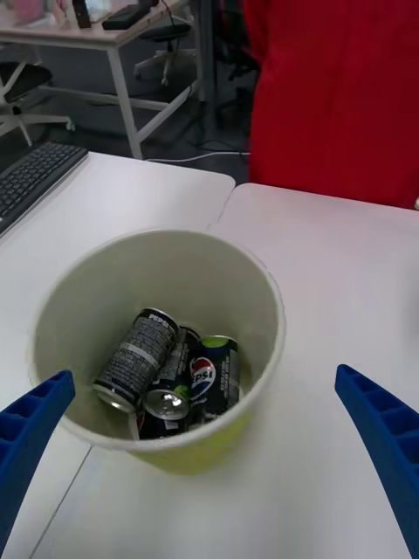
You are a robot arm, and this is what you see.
1. Locate a can with one point.
[135, 355]
